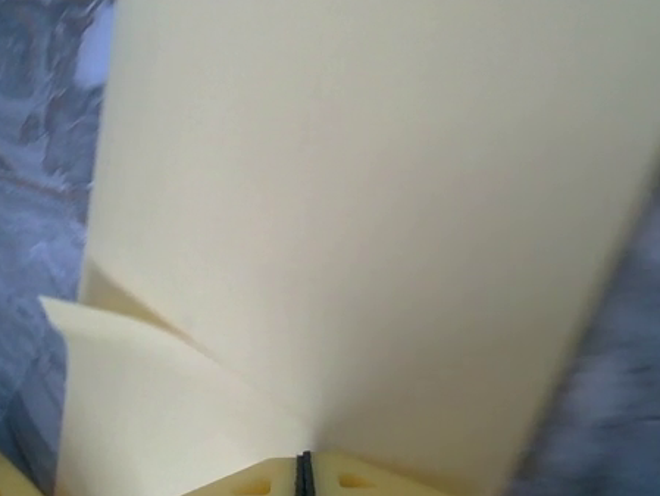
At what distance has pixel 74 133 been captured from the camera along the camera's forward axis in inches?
4.86

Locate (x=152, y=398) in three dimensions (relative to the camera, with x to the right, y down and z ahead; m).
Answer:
(-0.037, 0.031, 0.117)

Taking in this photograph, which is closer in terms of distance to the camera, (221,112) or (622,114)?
(622,114)

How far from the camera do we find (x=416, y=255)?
80 millimetres

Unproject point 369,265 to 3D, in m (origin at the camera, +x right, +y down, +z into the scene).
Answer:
(0.006, 0.003, 0.085)

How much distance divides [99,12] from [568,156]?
0.094 meters

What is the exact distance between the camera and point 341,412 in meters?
0.091

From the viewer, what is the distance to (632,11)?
6.3cm

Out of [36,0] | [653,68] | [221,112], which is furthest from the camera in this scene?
[36,0]

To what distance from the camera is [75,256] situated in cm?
12.8

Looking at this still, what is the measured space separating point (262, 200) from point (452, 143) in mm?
34

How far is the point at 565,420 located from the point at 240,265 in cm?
5.6

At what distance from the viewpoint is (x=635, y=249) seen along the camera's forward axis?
6.6 cm

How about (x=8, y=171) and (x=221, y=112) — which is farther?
(x=8, y=171)

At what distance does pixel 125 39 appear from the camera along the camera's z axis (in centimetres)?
11.0

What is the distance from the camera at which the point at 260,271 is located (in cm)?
9.7

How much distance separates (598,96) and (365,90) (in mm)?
30

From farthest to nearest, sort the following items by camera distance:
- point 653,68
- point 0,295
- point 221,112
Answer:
point 0,295 → point 221,112 → point 653,68

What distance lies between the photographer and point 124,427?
0.124m

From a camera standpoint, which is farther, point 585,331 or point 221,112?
point 221,112

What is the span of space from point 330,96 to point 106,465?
101 mm

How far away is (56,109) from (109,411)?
0.069 metres

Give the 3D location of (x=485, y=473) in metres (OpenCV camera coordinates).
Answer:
(0.021, 0.031, 0.078)
